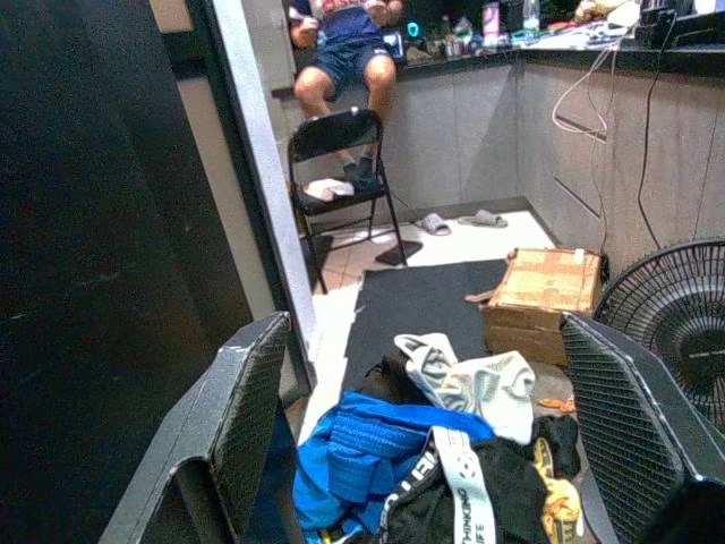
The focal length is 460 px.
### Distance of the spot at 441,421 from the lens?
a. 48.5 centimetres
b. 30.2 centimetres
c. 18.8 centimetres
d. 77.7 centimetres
a.

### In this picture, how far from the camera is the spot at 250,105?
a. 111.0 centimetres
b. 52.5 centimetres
a.

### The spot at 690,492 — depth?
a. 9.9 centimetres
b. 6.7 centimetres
b.

